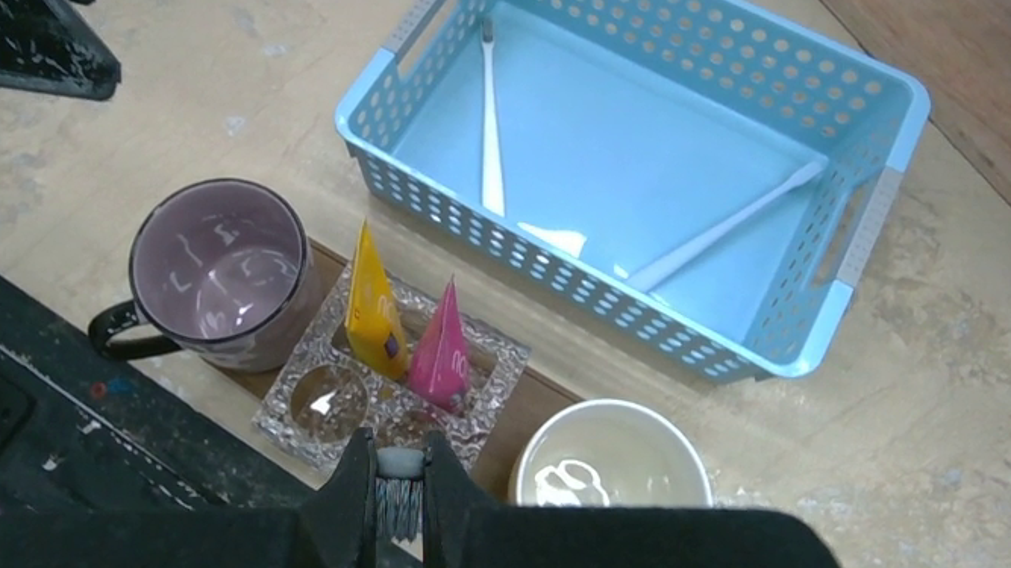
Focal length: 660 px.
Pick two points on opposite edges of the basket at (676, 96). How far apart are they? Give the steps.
Physical span ≈ 29.7 cm
Opposite edges: (391, 35), (867, 254)
Span in pixels = sqrt((867 - 391)^2 + (254 - 35)^2) = 524 px
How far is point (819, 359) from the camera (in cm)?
33.2
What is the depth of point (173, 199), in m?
0.340
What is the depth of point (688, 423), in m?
0.405
